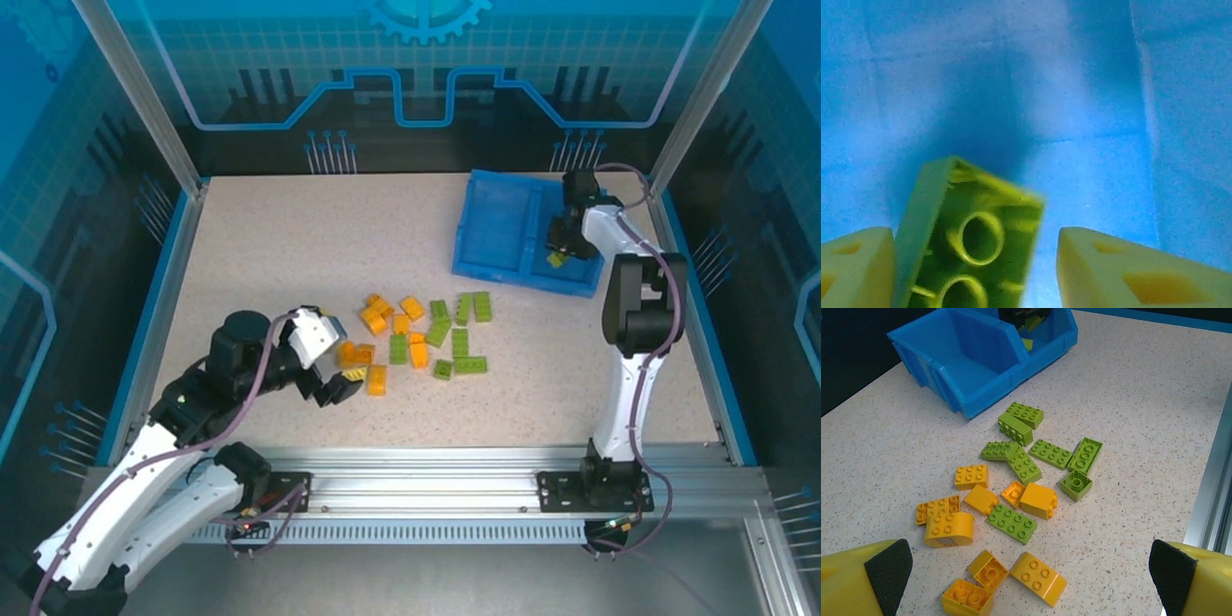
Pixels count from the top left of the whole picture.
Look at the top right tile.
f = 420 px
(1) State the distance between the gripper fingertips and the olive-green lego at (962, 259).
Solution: Distance is 10 mm.
